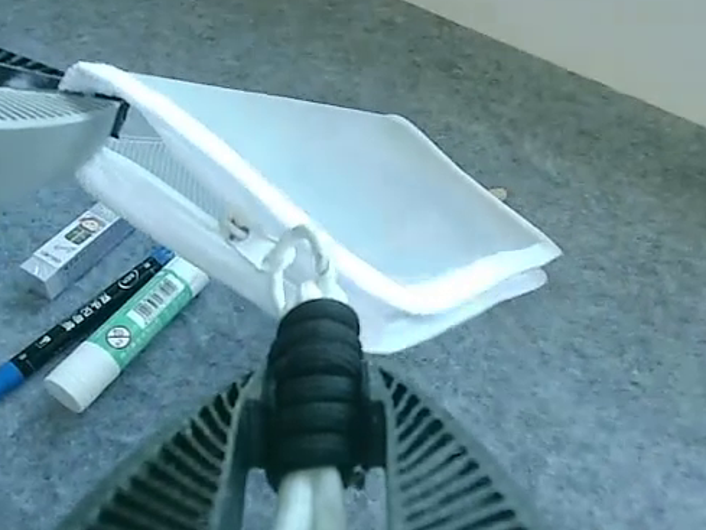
depth difference (the blue-tipped pen at pixel [55, 340] farther than pixel [402, 433])	16.8 cm
depth difference (pixel [28, 42] farther than pixel [185, 445])	33.8 cm
depth to the pale tube at pixel [127, 328]	27.6 cm
